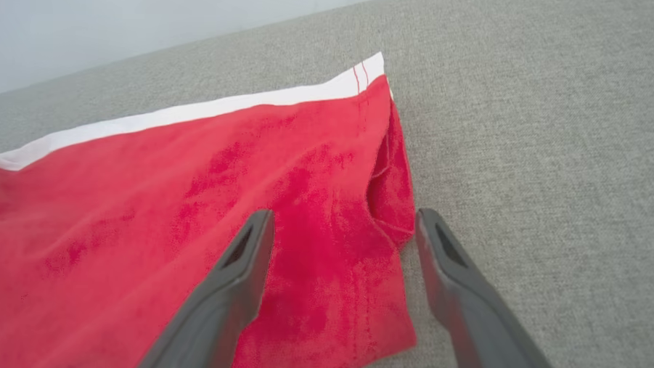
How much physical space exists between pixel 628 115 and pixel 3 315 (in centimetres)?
25.8

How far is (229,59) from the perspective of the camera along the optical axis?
27.0 centimetres

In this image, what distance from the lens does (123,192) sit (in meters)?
0.15

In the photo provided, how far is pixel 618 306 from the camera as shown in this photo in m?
0.10

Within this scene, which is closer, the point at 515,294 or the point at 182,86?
the point at 515,294

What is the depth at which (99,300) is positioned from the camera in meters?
0.13

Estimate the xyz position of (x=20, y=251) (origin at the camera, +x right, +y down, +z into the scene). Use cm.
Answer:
(-11.6, 2.6, 14.0)

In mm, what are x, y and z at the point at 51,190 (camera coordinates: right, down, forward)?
(-131, 3, 175)

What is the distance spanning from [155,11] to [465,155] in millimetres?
460

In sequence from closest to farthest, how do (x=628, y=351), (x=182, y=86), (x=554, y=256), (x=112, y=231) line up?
1. (x=628, y=351)
2. (x=554, y=256)
3. (x=112, y=231)
4. (x=182, y=86)

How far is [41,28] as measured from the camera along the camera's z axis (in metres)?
0.49

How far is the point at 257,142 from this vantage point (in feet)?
0.52

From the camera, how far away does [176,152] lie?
16.9 cm

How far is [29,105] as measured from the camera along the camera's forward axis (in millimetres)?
319

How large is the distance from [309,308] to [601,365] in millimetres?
89

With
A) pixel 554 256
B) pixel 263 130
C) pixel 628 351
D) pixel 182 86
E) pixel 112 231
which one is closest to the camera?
pixel 628 351

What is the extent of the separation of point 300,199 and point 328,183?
1.1 centimetres

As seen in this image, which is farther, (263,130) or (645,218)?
(263,130)

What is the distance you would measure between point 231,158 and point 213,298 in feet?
0.28

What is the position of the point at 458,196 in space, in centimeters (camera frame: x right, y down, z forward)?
(5.3, 0.5, 14.2)

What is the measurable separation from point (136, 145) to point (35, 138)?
0.14 meters

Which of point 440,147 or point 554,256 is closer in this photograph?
point 554,256

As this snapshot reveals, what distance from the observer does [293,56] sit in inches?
9.62
